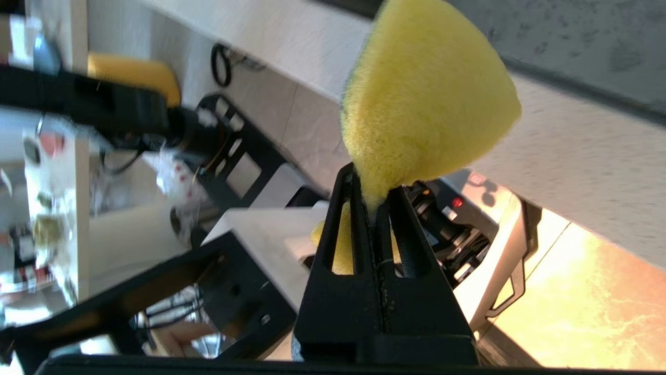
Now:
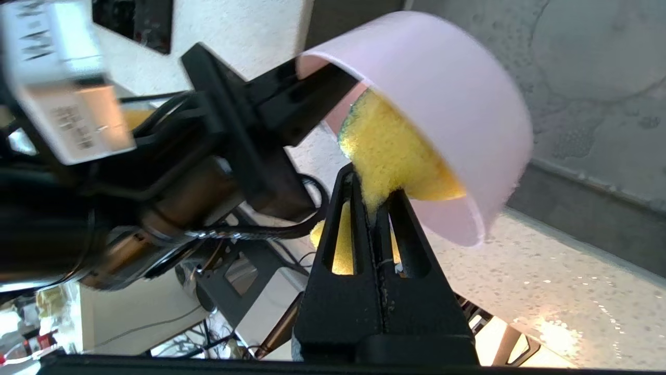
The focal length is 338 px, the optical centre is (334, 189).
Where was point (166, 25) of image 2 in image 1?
out of view
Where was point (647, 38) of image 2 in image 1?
out of view
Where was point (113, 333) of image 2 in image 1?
[108, 271]
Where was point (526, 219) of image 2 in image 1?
[530, 78]
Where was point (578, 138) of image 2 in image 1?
[585, 40]
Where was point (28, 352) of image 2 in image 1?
[23, 279]
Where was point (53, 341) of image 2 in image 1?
[48, 273]
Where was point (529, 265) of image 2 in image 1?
[530, 123]
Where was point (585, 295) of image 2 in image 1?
[580, 145]
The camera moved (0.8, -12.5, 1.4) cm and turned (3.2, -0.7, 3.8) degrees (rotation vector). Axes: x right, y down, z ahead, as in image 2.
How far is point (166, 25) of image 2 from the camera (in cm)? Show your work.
In image 1: out of view, so can't triangulate
Estimated depth ≈ 56.3 cm
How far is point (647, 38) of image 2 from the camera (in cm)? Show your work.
In image 1: out of view, so can't triangulate
Estimated depth ≈ 36.4 cm
